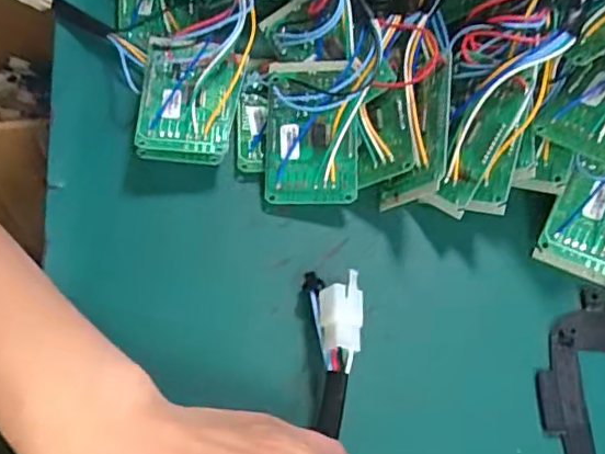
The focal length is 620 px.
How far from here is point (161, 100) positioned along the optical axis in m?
0.337

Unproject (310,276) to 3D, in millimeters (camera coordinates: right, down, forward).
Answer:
(4, 25, 306)

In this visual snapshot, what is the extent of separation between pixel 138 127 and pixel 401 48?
15.3 cm

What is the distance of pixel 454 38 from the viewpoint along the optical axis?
0.318 meters

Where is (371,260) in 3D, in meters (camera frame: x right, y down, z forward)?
(0.036, 0.017, 0.323)

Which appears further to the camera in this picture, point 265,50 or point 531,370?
point 265,50

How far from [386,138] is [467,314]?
10.2cm

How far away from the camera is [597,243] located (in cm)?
32.8

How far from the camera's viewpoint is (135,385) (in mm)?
228

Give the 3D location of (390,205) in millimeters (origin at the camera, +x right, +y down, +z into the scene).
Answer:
(47, -11, 328)

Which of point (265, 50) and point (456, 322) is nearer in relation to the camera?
point (456, 322)

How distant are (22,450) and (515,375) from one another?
0.720ft

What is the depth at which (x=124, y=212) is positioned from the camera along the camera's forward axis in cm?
33.1

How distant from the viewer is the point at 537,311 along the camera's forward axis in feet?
1.045

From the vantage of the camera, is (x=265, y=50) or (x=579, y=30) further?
(x=265, y=50)

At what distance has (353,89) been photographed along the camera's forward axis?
0.325m

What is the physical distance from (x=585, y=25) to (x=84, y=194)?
0.273 metres

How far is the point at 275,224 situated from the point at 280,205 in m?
0.010

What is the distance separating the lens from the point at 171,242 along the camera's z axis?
32.7cm

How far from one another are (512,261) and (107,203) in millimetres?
220

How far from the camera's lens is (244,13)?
347 millimetres
